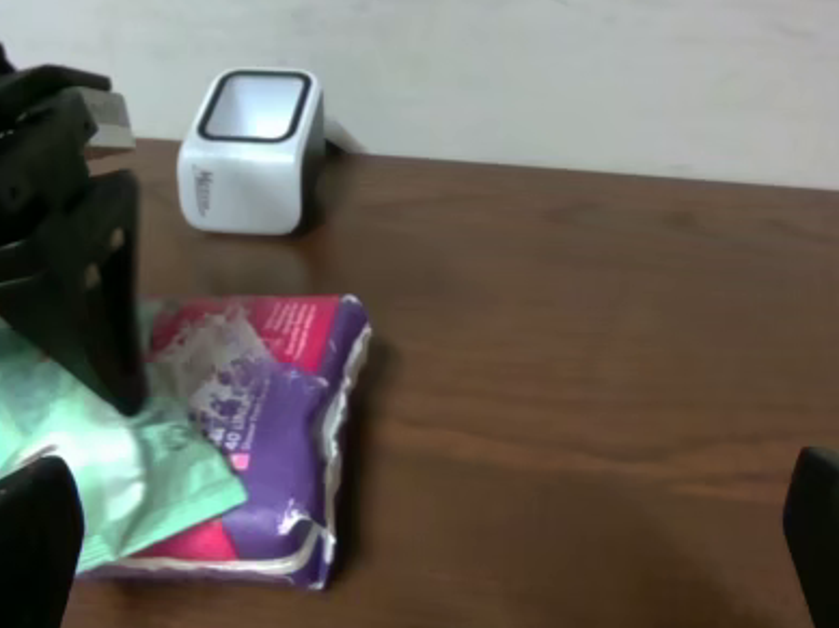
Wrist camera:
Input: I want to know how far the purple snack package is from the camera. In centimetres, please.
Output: 27.6cm.
